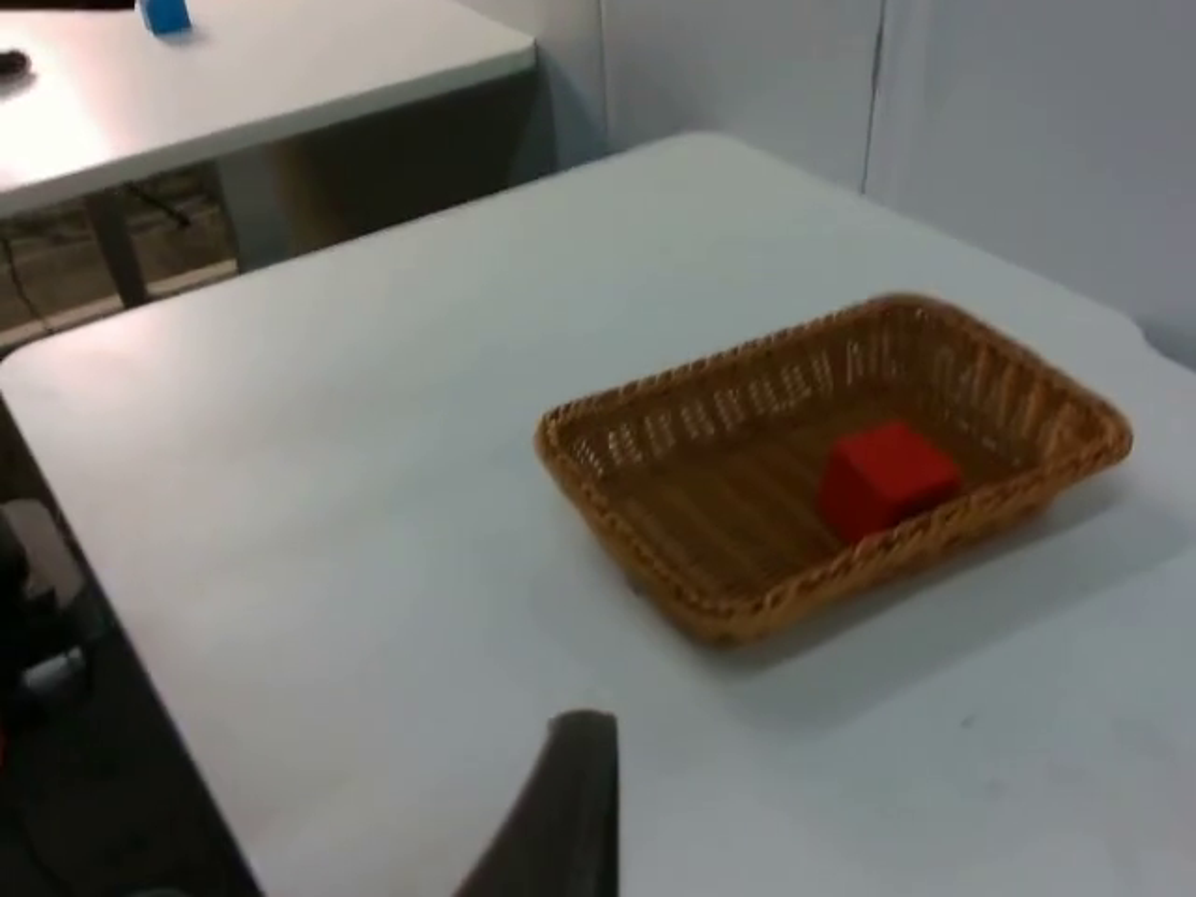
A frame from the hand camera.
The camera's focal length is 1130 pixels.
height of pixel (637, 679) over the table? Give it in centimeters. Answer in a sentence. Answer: It's 0.0 cm up.
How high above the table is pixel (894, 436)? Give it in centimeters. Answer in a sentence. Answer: It's 6.6 cm up.
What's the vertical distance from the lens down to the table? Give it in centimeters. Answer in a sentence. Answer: It's 43.9 cm up.
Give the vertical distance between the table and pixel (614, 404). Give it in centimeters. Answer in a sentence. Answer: It's 6.4 cm up.
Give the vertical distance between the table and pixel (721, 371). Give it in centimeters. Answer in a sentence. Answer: Its height is 6.1 cm.
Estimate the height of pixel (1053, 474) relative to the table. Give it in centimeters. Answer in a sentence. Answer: Its height is 6.1 cm.
